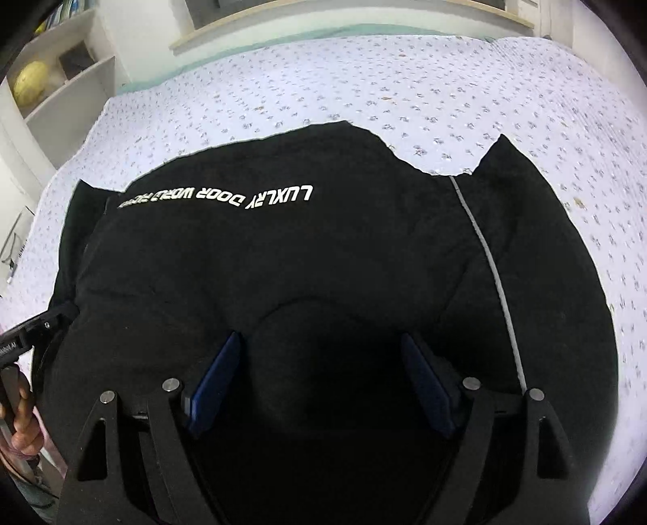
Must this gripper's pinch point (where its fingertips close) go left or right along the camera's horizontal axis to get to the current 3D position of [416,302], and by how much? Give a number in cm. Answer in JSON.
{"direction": "right", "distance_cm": 4.5}

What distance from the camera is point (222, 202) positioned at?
5.59 inches

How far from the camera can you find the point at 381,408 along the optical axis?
0.315ft

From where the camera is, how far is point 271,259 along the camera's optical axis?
0.12 m

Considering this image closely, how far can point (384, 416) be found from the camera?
0.09 metres

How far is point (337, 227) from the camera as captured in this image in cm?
12.8

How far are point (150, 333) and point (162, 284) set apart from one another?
0.03 metres

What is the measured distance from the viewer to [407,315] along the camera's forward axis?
114 millimetres

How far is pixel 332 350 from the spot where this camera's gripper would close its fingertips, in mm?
25

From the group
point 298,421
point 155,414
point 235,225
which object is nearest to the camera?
point 155,414

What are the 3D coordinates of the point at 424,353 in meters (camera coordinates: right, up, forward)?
(0.039, -0.029, 0.089)

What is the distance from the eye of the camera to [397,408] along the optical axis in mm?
96

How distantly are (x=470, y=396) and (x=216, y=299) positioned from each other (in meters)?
0.12

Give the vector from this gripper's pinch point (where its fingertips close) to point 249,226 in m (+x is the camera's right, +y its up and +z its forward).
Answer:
(-0.041, 0.066, 0.003)

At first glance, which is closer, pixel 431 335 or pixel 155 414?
pixel 155 414

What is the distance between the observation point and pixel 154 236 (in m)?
0.13

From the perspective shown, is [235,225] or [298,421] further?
[235,225]

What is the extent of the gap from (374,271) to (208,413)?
0.10m

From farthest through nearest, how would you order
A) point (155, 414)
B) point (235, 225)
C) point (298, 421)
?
point (235, 225)
point (298, 421)
point (155, 414)

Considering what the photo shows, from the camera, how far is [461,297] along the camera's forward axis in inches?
4.55

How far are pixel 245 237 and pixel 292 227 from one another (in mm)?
26

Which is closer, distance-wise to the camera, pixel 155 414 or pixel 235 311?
pixel 155 414

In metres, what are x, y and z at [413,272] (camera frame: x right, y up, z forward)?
(0.046, 0.003, 0.121)

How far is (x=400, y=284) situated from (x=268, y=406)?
3.27 inches

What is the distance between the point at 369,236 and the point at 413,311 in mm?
44

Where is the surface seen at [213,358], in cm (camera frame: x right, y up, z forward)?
(-4.1, -3.0, 8.5)
